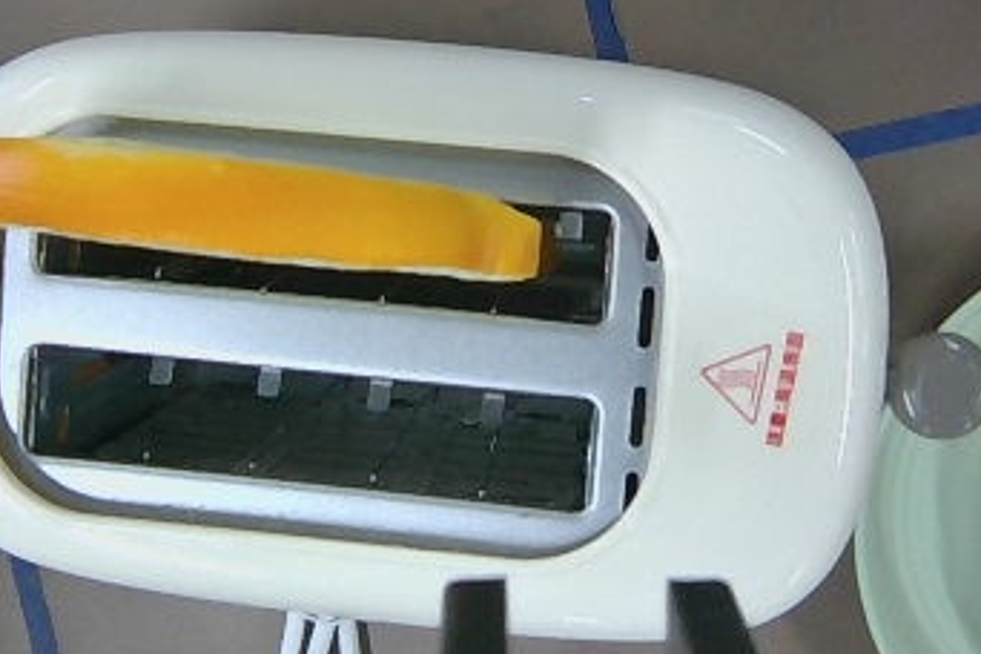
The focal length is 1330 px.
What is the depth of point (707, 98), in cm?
28.8
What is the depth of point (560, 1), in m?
0.445
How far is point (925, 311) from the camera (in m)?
0.444
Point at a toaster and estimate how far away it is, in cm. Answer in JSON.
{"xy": [325, 440], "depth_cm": 32.9}
